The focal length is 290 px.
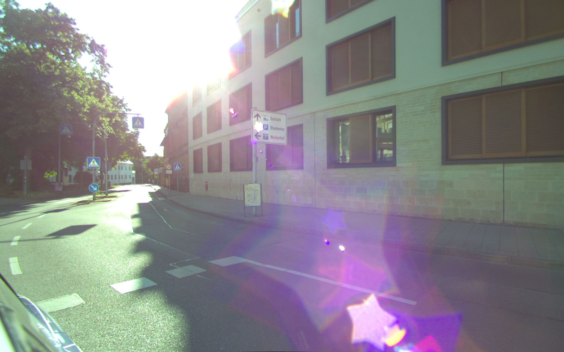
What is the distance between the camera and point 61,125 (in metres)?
26.6

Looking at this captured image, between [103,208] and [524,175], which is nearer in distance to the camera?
[524,175]

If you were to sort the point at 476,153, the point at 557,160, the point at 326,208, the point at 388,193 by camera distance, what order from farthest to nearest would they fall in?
the point at 326,208
the point at 388,193
the point at 476,153
the point at 557,160

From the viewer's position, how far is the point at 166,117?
44.7 metres

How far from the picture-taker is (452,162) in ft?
28.9

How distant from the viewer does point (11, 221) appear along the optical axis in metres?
11.5

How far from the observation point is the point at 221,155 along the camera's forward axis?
70.2 feet

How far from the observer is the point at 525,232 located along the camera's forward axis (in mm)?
7340

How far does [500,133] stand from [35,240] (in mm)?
12952

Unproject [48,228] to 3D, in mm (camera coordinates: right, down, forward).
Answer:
(-7510, 1713, 9614)

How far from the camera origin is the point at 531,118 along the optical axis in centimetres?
778

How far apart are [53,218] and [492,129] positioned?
16.2m

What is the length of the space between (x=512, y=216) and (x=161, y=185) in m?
68.6

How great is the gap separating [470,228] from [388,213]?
2.67 meters

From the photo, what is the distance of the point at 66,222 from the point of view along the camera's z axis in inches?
438

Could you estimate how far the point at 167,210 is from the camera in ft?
53.6

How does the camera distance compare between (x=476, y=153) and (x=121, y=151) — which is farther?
(x=121, y=151)

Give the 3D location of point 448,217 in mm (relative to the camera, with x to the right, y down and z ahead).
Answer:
(5215, 1259, 8963)

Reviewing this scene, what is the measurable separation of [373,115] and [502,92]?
3923 millimetres

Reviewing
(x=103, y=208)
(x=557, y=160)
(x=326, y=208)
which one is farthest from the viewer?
(x=103, y=208)

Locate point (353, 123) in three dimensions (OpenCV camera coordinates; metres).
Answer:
(3.00, -1.97, 11.60)

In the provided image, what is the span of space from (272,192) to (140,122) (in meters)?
12.7

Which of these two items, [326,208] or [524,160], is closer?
[524,160]
